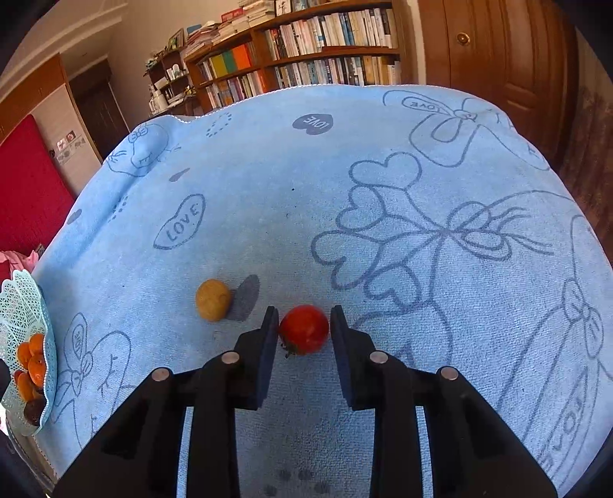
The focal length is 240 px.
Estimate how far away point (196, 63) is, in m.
1.285
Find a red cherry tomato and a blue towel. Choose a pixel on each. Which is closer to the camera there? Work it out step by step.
Red cherry tomato: at (303, 329), depth ≈ 11.4 cm
Blue towel: at (405, 206), depth ≈ 17.9 cm
Comparison: 11.4 < 17.9
Answer: red cherry tomato
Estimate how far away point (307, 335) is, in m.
0.113
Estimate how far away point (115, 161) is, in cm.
30.6
